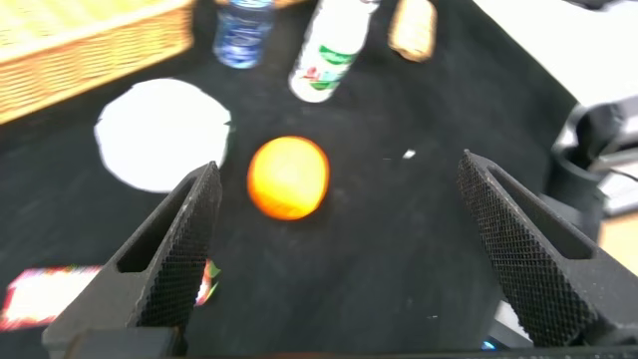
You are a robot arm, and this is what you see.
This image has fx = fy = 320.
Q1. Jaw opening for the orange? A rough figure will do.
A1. Approx. 0.07m.

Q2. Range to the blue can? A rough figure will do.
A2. Approx. 0.34m.

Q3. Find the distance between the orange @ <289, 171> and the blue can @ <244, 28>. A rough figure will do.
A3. Approx. 0.17m.

